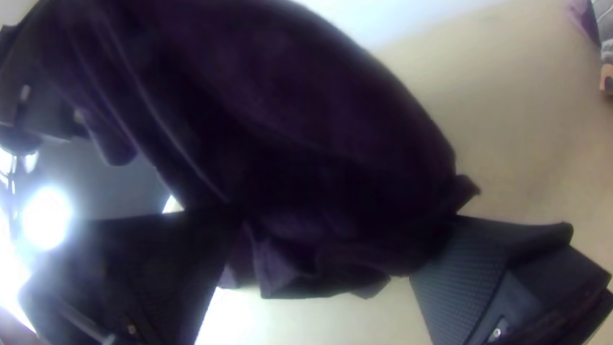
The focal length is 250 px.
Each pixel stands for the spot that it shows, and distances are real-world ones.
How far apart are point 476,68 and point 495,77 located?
1.25 inches

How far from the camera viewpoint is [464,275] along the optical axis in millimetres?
57

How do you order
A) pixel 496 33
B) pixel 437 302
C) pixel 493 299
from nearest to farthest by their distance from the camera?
pixel 493 299
pixel 437 302
pixel 496 33

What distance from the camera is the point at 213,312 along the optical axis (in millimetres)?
349

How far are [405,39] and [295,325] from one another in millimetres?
453

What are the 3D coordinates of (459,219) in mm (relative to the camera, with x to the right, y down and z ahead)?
(48, 16, 66)

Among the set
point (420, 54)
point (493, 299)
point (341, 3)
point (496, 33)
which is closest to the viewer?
point (493, 299)

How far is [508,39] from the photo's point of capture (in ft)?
0.649

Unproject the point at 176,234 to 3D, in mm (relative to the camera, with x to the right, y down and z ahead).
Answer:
(-39, 19, 66)

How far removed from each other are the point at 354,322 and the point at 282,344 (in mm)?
99

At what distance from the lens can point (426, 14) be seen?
0.387 m

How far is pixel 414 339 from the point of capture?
0.150m

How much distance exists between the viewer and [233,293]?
1.109 feet

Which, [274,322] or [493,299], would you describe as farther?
[274,322]

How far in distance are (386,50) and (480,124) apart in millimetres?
254

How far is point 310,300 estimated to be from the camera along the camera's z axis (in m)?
0.244

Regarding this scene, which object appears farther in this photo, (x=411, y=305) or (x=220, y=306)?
(x=220, y=306)

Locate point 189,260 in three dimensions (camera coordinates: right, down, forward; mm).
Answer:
(-38, 30, 72)

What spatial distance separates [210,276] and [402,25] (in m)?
0.549

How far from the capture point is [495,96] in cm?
19.3

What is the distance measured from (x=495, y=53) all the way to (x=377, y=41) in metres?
0.329

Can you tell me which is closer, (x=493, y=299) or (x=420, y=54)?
(x=493, y=299)

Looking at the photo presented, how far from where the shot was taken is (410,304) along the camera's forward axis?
171 mm
